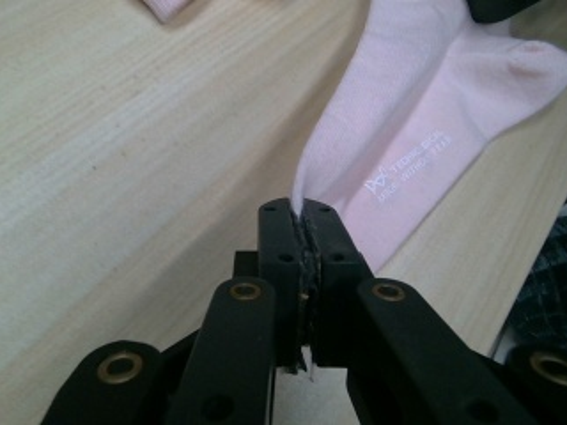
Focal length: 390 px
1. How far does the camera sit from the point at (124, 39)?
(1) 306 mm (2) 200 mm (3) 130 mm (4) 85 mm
(3) 130 mm
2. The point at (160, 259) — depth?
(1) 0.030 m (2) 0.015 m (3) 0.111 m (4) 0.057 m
(3) 0.111 m
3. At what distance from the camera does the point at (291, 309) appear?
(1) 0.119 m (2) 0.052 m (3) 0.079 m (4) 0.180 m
(3) 0.079 m
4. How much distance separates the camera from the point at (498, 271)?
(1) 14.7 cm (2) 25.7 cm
(1) 14.7 cm
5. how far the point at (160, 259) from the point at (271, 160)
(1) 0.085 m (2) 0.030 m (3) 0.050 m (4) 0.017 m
(3) 0.050 m
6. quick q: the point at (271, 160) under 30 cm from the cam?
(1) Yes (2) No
(1) Yes
